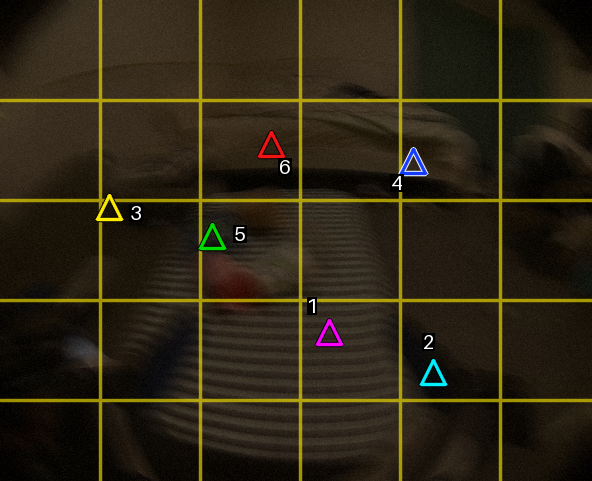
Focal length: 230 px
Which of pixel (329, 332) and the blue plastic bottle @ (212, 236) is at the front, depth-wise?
pixel (329, 332)
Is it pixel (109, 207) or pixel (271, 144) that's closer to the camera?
pixel (109, 207)
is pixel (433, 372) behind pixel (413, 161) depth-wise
No
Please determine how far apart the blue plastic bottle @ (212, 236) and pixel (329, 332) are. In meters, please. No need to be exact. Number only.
0.26
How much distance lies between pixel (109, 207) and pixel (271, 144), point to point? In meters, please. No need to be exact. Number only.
1.04
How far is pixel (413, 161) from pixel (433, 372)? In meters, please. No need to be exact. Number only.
1.51
